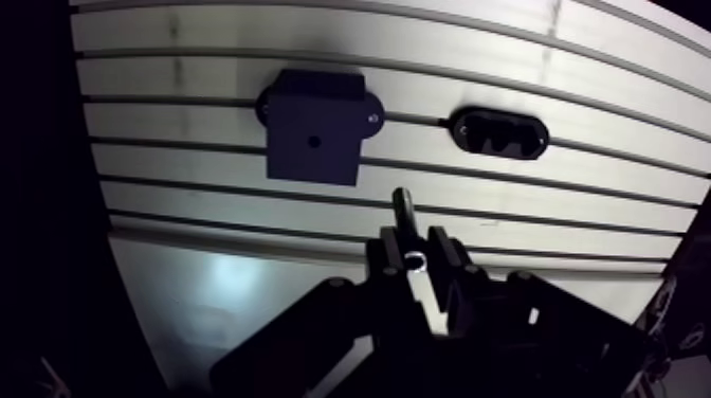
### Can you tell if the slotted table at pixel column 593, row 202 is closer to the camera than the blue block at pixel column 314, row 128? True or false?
false

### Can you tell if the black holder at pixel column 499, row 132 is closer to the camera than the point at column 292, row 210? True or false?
true

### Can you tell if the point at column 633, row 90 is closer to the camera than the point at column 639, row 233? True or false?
true

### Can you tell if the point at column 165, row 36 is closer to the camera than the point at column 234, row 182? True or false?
true

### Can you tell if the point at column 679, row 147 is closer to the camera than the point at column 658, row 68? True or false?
false

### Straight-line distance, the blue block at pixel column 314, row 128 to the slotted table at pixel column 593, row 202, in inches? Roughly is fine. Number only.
13

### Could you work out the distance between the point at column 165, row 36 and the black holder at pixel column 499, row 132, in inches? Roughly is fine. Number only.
13

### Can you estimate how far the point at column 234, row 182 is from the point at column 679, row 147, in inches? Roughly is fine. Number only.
21

